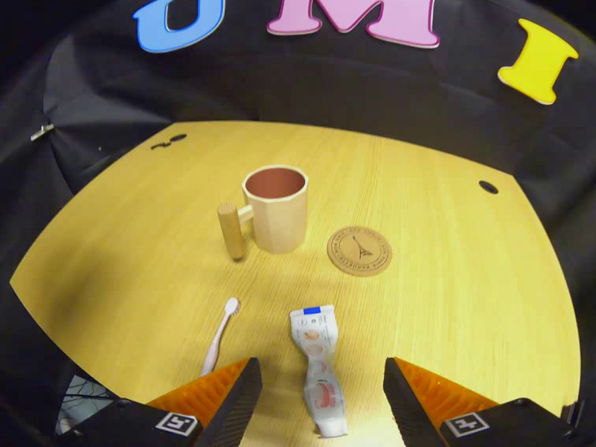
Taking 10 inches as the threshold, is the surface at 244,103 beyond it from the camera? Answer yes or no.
Yes
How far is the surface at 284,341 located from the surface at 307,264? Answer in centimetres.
About 11.7 centimetres
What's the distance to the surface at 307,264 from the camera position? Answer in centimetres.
About 31.7 centimetres
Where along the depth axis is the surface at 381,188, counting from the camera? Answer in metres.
About 0.450 metres
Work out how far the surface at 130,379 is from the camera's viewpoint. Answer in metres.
About 0.187 metres
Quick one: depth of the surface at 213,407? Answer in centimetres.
About 7.6 centimetres
